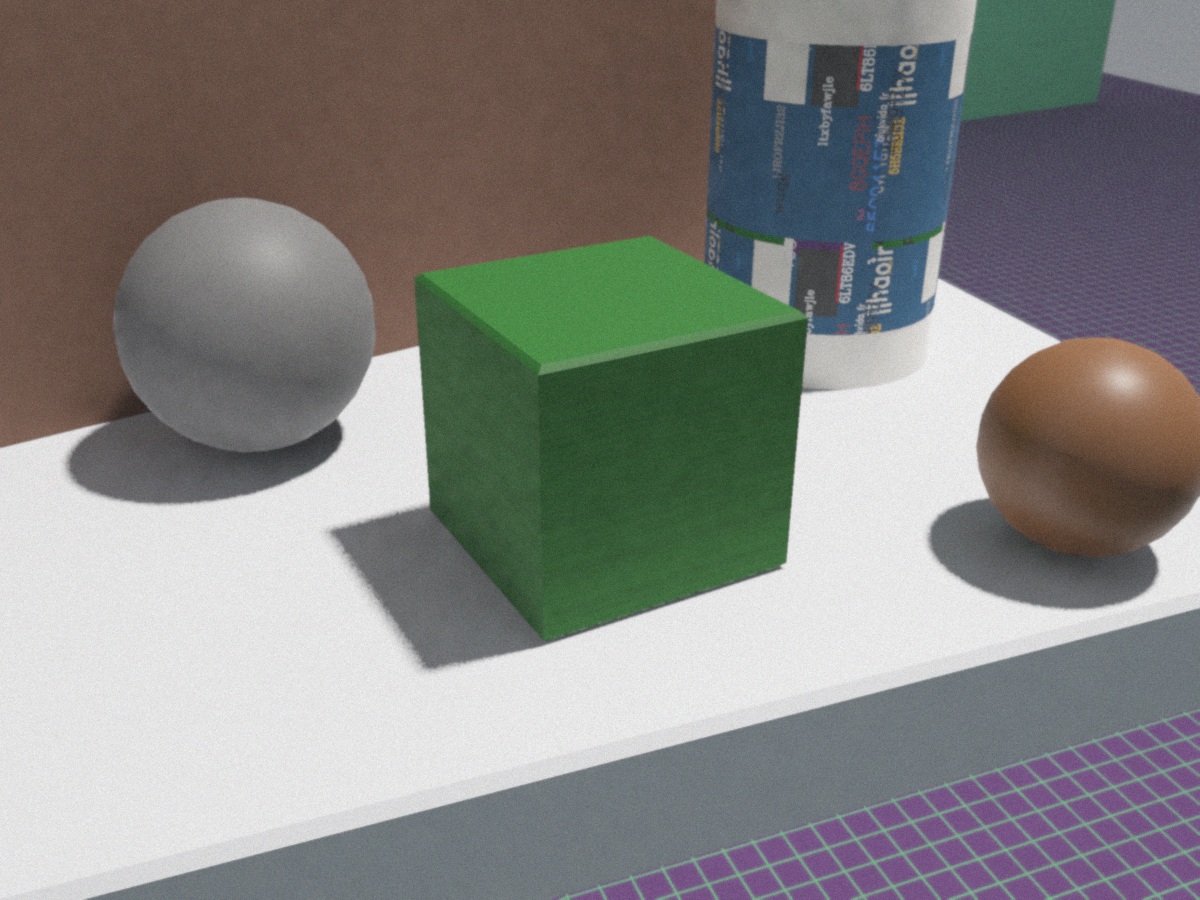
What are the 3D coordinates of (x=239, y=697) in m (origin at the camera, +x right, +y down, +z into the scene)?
(-0.060, 0.041, 0.200)

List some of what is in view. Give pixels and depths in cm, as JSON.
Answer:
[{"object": "cube", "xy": [609, 426], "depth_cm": 20.1}]

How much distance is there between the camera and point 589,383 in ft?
0.64

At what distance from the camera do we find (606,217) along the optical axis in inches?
14.19

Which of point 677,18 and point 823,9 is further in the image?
point 677,18

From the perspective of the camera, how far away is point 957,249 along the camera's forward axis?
329.4 centimetres

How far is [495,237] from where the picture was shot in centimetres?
34.0

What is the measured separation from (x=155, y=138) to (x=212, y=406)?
6.9cm

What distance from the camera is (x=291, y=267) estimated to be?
0.825 ft

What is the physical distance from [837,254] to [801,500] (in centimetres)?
7.1

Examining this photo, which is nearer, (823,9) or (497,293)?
(497,293)

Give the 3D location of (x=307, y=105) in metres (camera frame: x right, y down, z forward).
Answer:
(-0.071, -0.084, 0.294)

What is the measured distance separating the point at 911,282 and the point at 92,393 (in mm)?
204

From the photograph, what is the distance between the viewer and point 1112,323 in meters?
2.79

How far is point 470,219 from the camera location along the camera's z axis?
333 millimetres

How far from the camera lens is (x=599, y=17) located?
1.093 ft

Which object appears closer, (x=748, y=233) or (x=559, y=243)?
(x=748, y=233)

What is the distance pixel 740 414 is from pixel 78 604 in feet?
0.42
